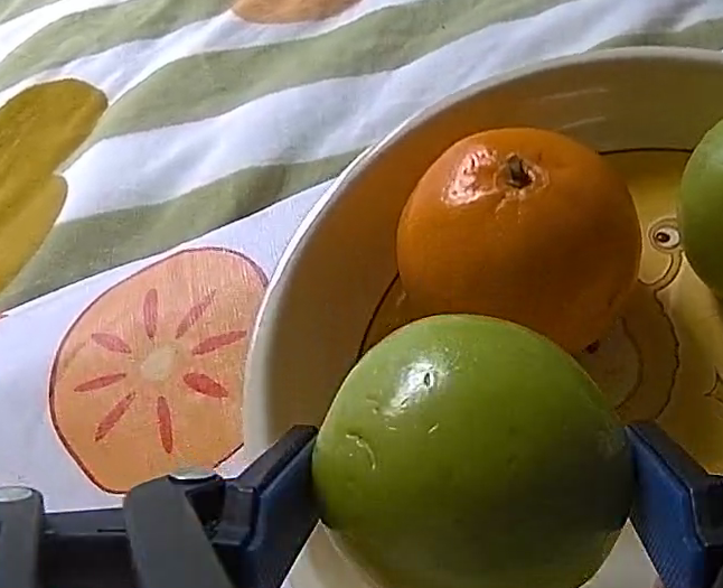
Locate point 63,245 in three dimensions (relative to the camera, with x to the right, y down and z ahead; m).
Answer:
(-0.199, -0.030, 0.531)

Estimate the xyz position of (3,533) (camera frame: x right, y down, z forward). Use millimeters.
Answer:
(-43, 29, 91)

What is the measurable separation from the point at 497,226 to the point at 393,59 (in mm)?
433

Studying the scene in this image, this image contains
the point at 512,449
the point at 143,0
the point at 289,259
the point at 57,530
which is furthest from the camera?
the point at 143,0

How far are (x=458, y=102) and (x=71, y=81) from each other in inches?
20.41

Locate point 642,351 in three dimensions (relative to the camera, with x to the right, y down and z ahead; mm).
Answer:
(74, 16, 211)

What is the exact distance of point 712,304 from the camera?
0.697ft

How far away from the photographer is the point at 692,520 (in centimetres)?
9.9

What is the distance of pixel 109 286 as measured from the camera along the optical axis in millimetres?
283

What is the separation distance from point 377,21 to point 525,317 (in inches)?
18.92

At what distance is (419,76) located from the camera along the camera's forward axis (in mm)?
576

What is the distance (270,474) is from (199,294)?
15.2 cm

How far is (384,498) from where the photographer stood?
0.12 m

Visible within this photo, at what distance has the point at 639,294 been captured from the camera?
220 mm

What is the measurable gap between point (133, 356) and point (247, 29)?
1.471 ft

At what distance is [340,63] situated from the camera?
598 mm

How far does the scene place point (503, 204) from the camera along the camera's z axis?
0.19m

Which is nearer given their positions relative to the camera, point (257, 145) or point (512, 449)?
point (512, 449)

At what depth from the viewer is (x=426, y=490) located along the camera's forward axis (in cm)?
12.1

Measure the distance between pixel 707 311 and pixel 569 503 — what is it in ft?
0.37

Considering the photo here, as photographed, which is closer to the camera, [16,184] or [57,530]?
[57,530]

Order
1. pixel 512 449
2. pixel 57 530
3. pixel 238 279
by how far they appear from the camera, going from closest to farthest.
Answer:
pixel 57 530, pixel 512 449, pixel 238 279

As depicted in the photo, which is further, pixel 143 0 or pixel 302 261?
pixel 143 0
